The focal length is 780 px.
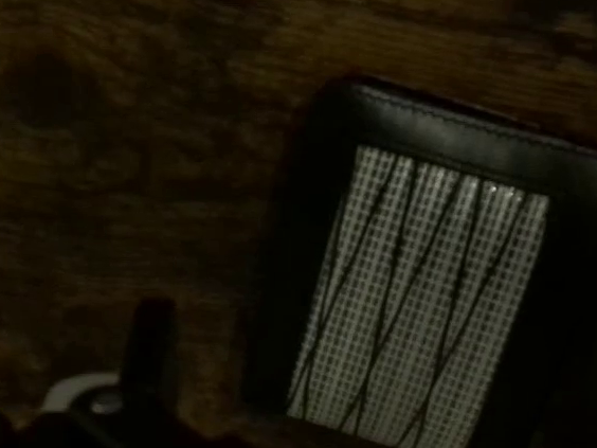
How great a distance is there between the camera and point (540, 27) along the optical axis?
23.5cm

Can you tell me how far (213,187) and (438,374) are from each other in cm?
9.3

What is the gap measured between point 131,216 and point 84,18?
0.214ft

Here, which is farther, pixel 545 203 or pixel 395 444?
pixel 395 444

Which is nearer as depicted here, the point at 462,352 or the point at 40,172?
the point at 462,352

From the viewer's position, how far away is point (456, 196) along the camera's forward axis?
0.23m

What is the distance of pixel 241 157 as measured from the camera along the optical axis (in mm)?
253

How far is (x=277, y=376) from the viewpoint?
251 millimetres

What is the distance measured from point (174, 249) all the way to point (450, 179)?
0.313 feet

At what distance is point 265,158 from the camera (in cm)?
25.2

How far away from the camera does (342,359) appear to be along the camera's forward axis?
24.5cm

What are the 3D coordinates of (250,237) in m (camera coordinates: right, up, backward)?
(-0.016, -0.005, -0.261)

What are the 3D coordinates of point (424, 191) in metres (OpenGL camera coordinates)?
(0.036, 0.009, -0.230)

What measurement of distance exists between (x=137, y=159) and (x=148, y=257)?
3.5cm

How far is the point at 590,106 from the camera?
0.791ft

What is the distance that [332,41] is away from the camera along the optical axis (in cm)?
24.0

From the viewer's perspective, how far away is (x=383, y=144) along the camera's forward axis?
230mm

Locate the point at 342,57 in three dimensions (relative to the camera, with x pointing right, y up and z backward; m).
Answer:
(0.013, 0.050, -0.241)

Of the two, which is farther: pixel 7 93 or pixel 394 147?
pixel 7 93

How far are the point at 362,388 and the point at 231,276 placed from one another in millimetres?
58

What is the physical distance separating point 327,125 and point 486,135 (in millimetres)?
46
